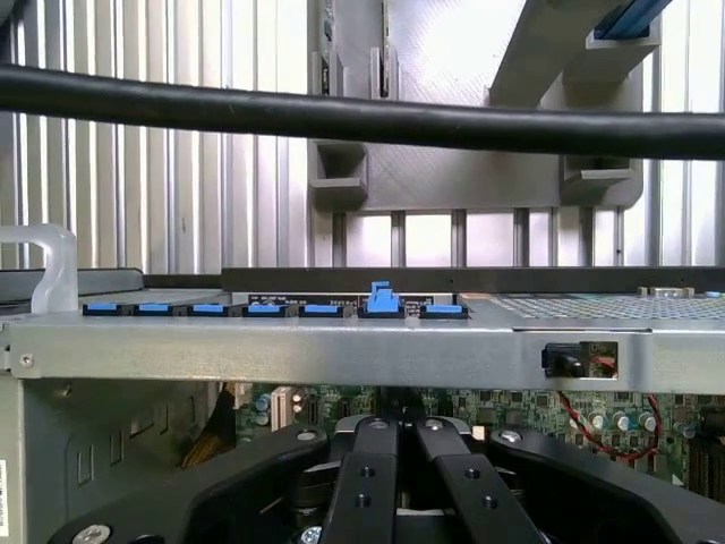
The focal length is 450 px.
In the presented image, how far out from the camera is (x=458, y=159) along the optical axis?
0.944 ft

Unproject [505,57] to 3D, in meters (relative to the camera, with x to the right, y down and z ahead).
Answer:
(0.075, -0.114, 0.229)

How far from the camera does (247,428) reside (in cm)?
29.1

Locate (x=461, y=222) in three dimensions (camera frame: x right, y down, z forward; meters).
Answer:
(0.065, -0.036, 0.293)

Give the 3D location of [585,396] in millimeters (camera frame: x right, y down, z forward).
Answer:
(133, 71, 263)

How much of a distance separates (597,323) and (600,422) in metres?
0.159

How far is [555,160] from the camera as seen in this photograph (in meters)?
0.280

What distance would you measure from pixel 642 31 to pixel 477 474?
25.3 cm

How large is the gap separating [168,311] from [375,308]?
0.073 meters

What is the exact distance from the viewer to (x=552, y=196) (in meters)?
0.283

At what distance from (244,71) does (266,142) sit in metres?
0.052

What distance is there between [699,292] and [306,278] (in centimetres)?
23.3

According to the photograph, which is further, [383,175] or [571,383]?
[383,175]

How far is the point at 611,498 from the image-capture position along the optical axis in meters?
0.084

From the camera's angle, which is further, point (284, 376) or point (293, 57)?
point (293, 57)

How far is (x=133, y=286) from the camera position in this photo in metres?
0.306

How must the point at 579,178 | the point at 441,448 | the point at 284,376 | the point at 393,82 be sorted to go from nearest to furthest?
the point at 441,448, the point at 284,376, the point at 579,178, the point at 393,82

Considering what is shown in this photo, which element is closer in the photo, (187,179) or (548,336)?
(548,336)

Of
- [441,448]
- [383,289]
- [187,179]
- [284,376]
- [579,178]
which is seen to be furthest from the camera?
[187,179]

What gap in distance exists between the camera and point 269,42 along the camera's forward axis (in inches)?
12.04

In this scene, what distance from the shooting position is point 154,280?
1.046 feet

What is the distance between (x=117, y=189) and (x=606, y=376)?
1.087 ft

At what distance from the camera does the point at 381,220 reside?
300 mm
